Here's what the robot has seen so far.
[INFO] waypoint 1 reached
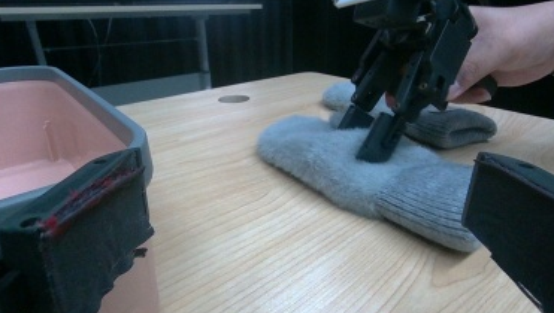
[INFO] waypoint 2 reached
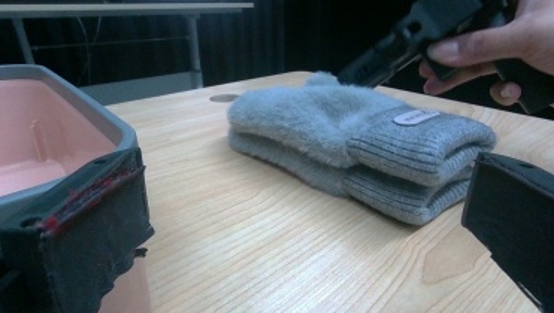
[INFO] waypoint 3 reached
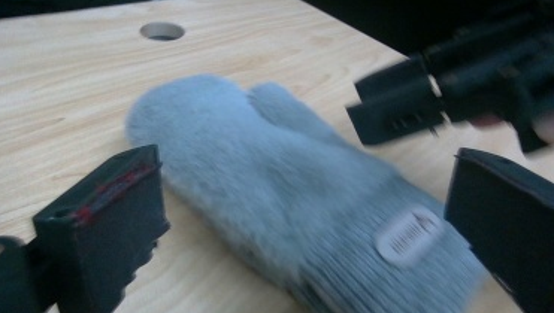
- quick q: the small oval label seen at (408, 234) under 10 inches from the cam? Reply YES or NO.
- YES
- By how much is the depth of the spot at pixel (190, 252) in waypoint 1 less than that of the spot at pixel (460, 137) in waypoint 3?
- 4.6 inches
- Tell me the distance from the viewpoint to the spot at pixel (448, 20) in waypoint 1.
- 8.7 inches
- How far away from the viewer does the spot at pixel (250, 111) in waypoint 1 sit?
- 18.3 inches
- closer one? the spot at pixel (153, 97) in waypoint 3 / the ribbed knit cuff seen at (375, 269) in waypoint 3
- the ribbed knit cuff seen at (375, 269) in waypoint 3
